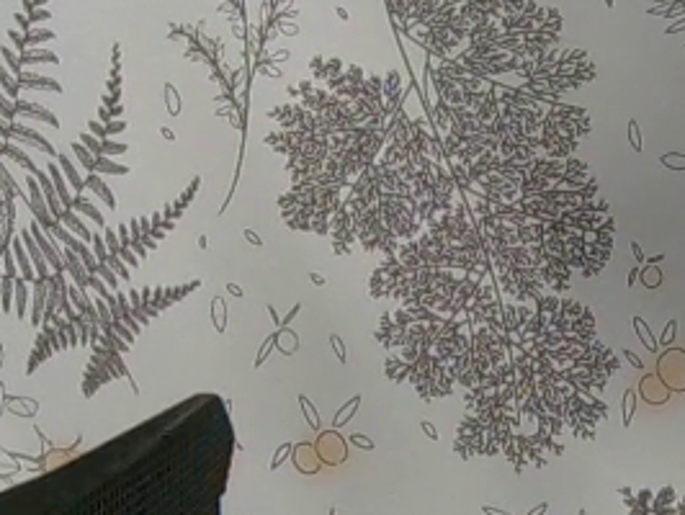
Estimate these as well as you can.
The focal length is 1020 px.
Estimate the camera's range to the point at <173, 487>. 13.1 centimeters
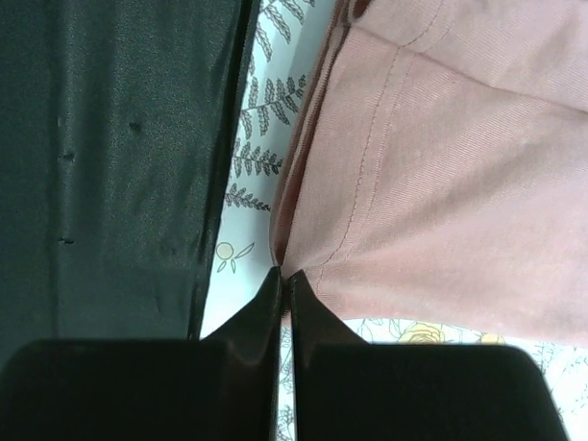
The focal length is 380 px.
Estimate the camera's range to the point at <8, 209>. 15.7 centimeters
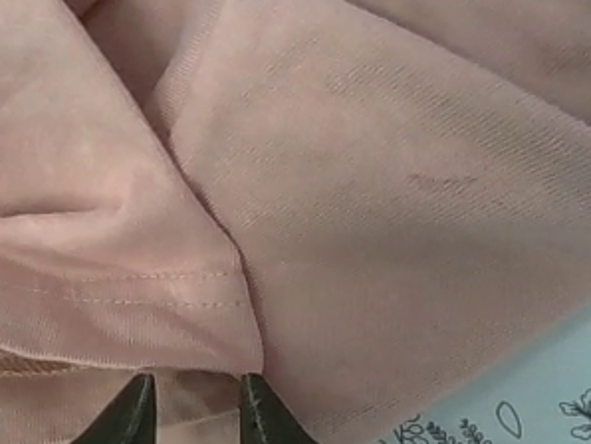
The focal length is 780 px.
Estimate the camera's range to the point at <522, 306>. 13.7 centimeters
